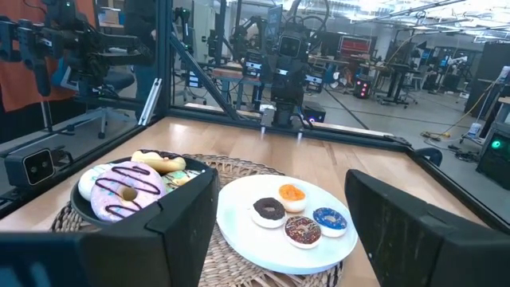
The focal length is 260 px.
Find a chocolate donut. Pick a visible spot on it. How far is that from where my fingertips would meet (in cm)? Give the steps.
Where the fingertips would meet: pixel (280, 186), depth ≈ 10.9 cm
Chocolate donut: pixel (301, 227), depth ≈ 33.9 cm
Forward = object depth - fingertip depth = 33.9 - 10.9 = 23.0 cm
Right of the fingertips ≈ 4.9 cm
Down from the fingertips ≈ 9.3 cm
Straight-line distance = √(forward² + right² + down²) = √(23.0² + 4.9² + 9.3²) = 25.3 cm
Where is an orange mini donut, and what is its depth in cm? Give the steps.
Position in the image: (291, 194)
Edges: (278, 198), (305, 198)
Size in pixels = 305 - 278 = 27 px
Real size ≈ 4.1 cm
Depth = focal length × real size / size in pixels = 260 × 4.1 / 27 = 39.5 cm
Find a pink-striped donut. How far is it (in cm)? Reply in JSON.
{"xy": [128, 187], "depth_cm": 31.4}
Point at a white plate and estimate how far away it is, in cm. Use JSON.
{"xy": [260, 244], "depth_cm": 31.5}
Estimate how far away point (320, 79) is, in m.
0.60
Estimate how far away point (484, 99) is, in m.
3.04
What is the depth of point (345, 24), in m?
4.09
